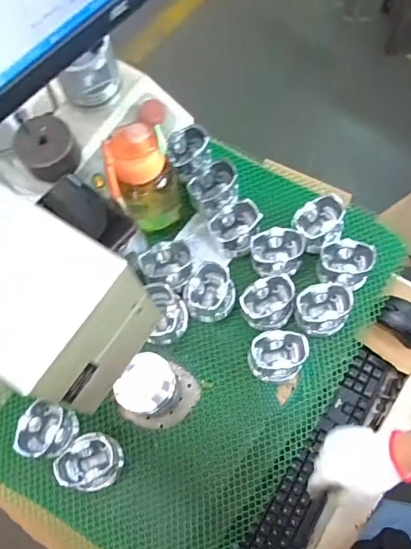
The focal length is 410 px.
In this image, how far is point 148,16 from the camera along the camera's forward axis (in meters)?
2.077

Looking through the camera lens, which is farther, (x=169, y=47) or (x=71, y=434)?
(x=169, y=47)

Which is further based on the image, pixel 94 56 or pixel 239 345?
pixel 94 56

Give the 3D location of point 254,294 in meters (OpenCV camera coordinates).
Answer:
(0.078, 0.041, 0.644)

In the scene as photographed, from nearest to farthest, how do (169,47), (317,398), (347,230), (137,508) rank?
(137,508), (317,398), (347,230), (169,47)

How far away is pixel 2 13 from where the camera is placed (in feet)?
1.645

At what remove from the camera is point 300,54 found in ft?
6.669

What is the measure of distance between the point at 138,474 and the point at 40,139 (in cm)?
53.2

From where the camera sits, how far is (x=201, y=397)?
0.596 meters

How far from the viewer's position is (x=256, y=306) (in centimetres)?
65.1

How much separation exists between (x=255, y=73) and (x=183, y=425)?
186.4 cm

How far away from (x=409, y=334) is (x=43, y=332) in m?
0.600

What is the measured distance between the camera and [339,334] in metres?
0.626

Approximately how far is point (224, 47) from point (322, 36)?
0.418 metres

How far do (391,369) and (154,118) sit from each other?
57.5 cm

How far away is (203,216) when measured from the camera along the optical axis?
73.5 centimetres

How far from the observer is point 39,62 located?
558 millimetres

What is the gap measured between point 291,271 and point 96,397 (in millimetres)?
453

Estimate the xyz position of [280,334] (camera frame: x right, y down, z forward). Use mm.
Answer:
(112, 95, 591)

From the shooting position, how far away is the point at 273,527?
0.566 meters

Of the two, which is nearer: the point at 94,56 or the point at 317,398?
the point at 317,398

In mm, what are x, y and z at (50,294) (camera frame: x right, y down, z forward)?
(-91, 17, 259)

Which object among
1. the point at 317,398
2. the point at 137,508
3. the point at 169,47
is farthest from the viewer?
the point at 169,47
